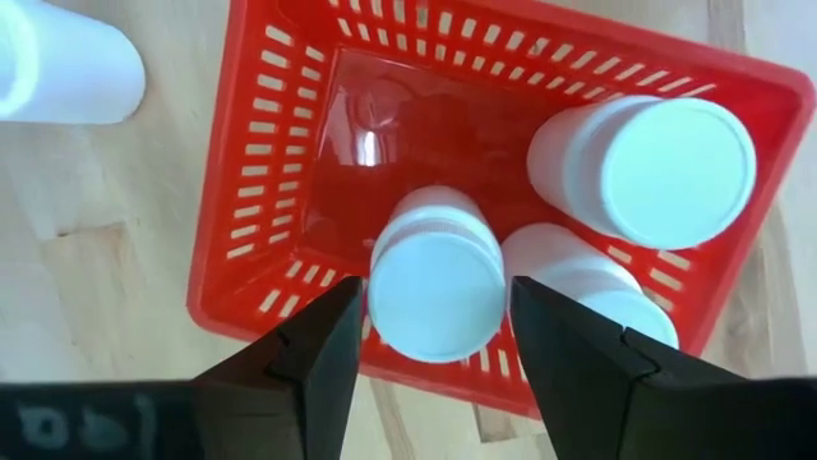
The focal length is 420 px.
[request] What move in the plane at right angles to the fingers makes the tool tip face the just-set pill bottle at pixel (435, 281) head-on, in centimetres?
[reply] Left by 0.3 centimeters, up by 0.6 centimeters.
[request] In this image, how far are the gripper's fingertips from the red basket at pixel (421, 88), in centimetres?
[reply] Approx. 9.0 centimeters.
